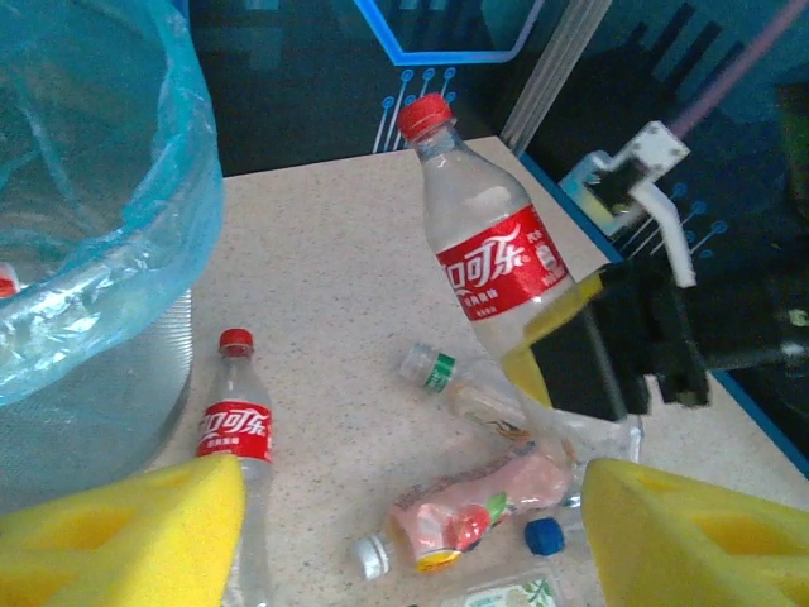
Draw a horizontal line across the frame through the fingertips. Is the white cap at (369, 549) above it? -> No
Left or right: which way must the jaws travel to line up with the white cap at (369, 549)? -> Left
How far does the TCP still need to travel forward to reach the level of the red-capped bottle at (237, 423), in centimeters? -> About 23 cm
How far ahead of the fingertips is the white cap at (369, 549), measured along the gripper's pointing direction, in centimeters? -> About 18 cm
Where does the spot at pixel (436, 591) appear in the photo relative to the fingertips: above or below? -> Below
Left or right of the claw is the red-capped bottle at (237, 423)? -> Left
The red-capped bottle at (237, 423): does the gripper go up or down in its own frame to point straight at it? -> Down
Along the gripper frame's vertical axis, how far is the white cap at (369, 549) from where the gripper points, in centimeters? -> Down 26 cm
